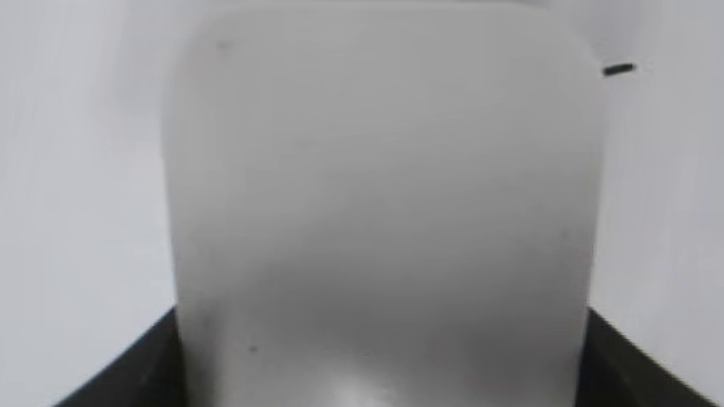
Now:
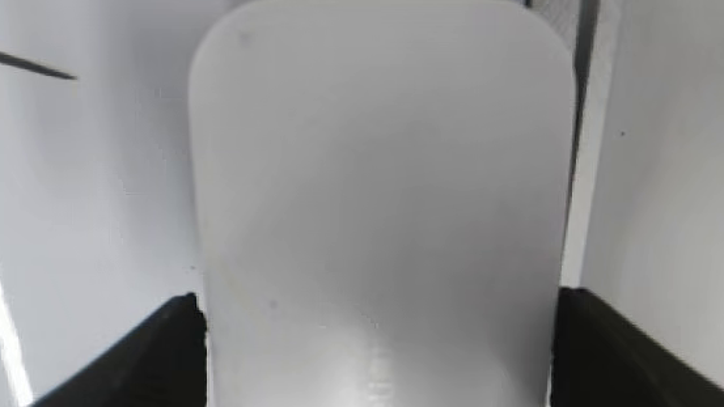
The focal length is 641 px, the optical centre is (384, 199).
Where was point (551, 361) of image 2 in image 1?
on the gripper
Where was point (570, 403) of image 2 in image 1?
on the gripper
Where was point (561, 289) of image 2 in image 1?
on the gripper
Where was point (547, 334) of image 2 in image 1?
on the gripper
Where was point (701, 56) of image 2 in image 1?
out of view
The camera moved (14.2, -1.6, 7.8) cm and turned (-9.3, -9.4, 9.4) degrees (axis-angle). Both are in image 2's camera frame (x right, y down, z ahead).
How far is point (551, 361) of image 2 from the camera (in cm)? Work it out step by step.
In image 1: it moves with the camera, so can't triangulate
Depth by eye ≈ 11.8 cm
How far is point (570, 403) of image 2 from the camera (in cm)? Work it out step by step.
In image 1: it moves with the camera, so can't triangulate
Depth by eye ≈ 10.8 cm
